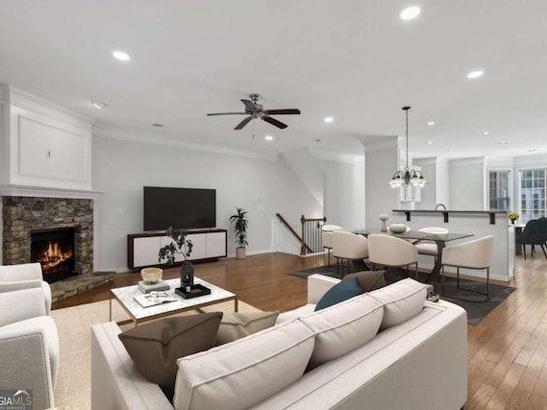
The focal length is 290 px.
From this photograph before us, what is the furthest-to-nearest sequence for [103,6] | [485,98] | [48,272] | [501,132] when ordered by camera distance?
[501,132] → [48,272] → [485,98] → [103,6]

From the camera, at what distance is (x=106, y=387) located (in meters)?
1.14

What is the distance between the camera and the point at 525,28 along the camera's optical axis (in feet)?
7.37

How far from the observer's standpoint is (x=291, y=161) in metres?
7.92

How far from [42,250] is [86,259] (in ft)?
2.00

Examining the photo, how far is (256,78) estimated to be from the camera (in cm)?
319

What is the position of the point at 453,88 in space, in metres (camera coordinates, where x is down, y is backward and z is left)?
(-1.37, -3.44, -2.12)

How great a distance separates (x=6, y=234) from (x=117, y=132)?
2.48 m

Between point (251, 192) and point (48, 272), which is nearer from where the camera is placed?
point (48, 272)

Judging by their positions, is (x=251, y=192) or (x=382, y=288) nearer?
(x=382, y=288)

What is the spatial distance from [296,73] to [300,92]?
535 millimetres

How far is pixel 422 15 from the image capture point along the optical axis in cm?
212

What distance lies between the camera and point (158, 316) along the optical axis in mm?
2312

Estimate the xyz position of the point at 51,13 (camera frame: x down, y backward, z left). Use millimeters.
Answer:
(-1398, -2182, 1622)

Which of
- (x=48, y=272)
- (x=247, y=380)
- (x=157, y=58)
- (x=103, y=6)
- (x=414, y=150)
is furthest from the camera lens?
(x=414, y=150)

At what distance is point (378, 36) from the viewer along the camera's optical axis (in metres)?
2.38

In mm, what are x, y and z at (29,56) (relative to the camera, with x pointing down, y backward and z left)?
(-1412, -2833, 2313)

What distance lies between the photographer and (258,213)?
7473 millimetres

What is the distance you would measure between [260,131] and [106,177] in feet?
9.59

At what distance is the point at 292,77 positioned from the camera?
3165mm

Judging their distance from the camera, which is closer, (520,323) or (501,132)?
(520,323)

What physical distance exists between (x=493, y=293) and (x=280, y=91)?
12.8 feet

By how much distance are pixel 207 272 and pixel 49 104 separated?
347 cm
